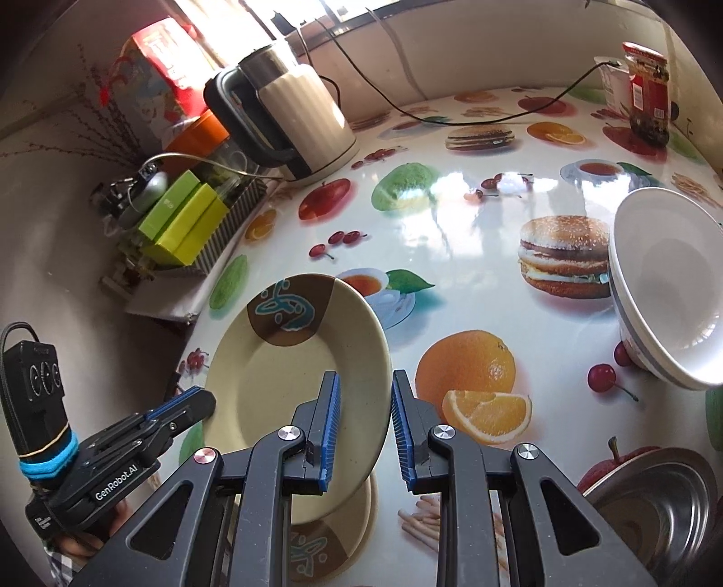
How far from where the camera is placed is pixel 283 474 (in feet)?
0.208

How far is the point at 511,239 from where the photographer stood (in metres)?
0.193

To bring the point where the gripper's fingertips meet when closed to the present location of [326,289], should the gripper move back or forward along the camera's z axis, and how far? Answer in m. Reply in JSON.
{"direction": "forward", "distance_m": 0.019}

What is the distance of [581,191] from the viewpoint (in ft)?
0.585

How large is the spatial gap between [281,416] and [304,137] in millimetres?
366

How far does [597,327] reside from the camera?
0.130m

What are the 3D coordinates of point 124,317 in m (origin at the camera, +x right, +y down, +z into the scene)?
(-0.880, 0.036, 0.757)

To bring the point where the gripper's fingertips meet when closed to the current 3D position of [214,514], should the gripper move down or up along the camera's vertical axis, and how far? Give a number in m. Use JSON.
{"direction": "down", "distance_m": 0.016}

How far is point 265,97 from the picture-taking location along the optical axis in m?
0.281

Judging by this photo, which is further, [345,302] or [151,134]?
[151,134]

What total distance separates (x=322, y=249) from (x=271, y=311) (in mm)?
142

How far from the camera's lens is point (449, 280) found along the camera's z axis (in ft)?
0.662

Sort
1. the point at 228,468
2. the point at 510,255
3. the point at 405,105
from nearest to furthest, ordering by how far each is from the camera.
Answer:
the point at 228,468 → the point at 510,255 → the point at 405,105

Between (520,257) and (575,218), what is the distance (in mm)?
68

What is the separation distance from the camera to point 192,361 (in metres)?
0.315

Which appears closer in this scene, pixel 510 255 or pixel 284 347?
pixel 284 347

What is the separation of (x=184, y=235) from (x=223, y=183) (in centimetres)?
15.5

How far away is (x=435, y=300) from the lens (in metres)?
0.199

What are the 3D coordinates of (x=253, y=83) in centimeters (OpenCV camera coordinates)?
(-14.6, -30.4, 26.5)

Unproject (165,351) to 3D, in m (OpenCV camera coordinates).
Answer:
(-0.778, 0.175, 0.902)

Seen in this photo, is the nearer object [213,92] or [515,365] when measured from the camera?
[515,365]

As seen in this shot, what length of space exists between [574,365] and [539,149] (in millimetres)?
244

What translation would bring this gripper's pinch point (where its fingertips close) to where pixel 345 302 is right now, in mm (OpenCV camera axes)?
(-9, -39, 10)

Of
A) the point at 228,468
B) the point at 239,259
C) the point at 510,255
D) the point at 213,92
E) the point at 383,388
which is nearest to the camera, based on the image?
the point at 228,468

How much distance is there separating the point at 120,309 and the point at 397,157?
104.3 cm

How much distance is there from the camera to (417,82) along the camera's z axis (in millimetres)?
397

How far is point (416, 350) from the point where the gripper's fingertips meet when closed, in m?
0.068
